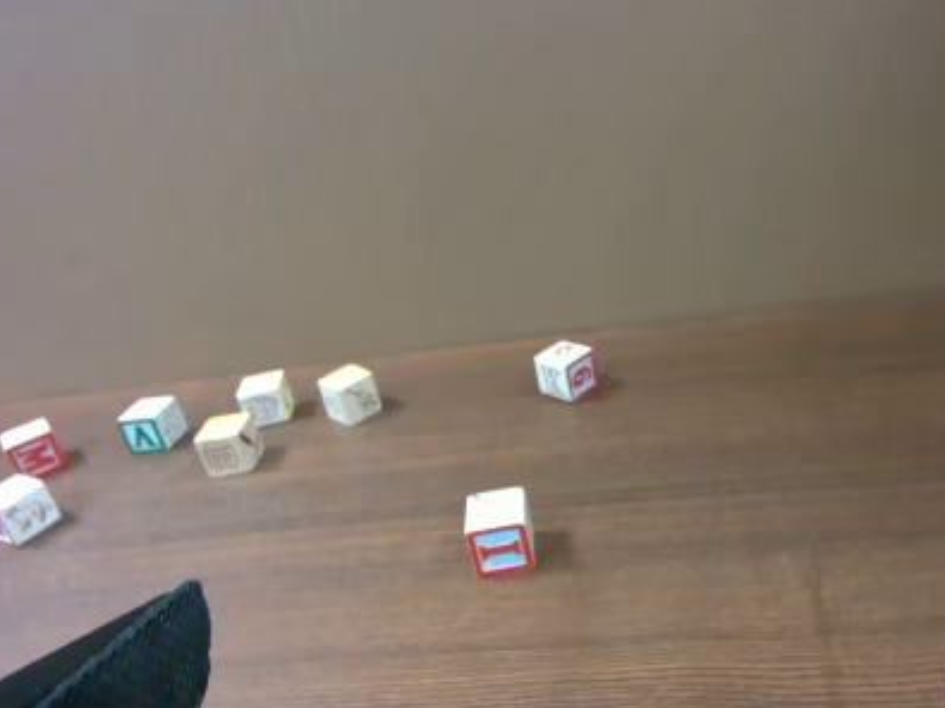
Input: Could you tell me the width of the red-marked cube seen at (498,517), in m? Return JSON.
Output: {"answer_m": 0.032}
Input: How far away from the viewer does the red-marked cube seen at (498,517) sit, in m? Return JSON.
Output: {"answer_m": 0.382}
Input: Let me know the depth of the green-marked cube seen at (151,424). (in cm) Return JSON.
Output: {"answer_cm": 55.0}
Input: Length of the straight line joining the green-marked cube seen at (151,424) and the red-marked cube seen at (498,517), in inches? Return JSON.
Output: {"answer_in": 12.5}
